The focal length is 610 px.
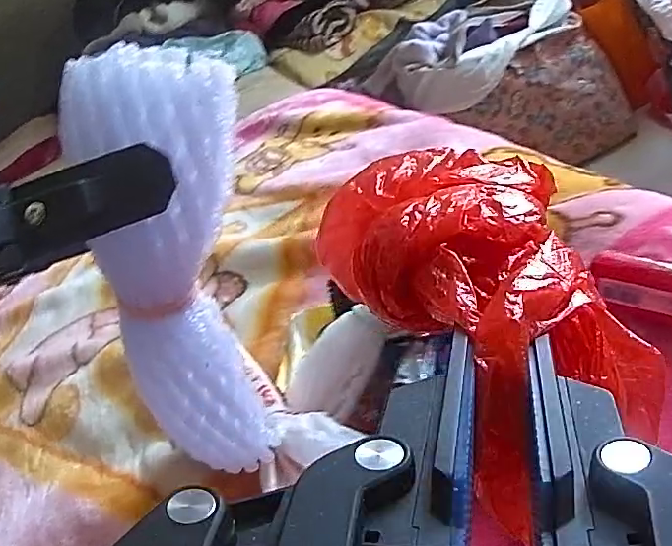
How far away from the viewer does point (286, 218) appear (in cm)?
60.0

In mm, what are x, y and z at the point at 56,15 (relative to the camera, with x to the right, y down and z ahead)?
(-1148, -915, 2027)

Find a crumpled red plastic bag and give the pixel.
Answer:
[465, 251]

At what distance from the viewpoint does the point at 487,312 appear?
0.379ft

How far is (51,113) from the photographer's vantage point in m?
2.055

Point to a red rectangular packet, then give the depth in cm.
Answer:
(667,294), 27.6 cm

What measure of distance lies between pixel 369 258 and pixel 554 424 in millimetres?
66

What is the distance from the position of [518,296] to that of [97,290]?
0.632 m

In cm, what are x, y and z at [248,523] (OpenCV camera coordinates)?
(-1.4, 3.6, 8.2)

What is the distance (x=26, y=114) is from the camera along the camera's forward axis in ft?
6.760

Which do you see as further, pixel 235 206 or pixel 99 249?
pixel 235 206

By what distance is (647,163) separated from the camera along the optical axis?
1.318 metres

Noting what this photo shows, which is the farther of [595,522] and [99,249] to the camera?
[99,249]

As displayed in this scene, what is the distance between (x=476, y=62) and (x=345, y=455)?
1.349 metres

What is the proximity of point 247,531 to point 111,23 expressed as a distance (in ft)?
6.375

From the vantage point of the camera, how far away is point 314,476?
0.082 meters

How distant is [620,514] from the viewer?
0.071m

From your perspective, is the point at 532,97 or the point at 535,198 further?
the point at 532,97

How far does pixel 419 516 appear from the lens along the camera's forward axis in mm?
76
